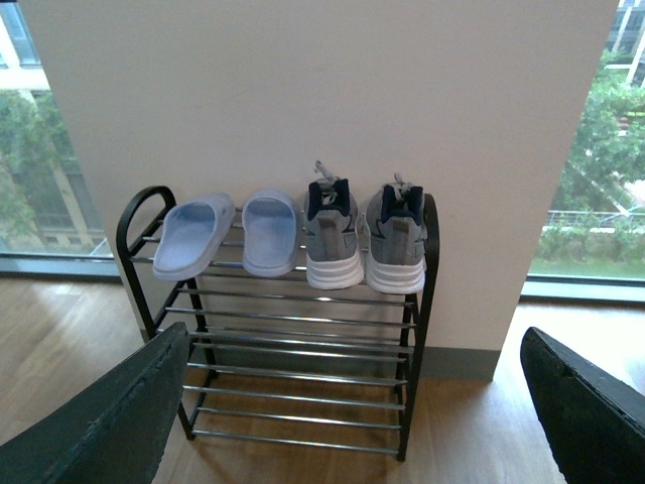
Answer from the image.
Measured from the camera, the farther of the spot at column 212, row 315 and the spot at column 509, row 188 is the spot at column 212, row 315.
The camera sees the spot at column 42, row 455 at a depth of 59 mm.
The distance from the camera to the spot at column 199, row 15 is 558 mm.
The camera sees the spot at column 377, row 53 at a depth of 552 mm.
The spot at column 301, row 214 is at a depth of 660 mm.
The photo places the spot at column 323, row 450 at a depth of 886 mm.
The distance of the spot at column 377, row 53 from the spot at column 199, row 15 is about 256 mm.
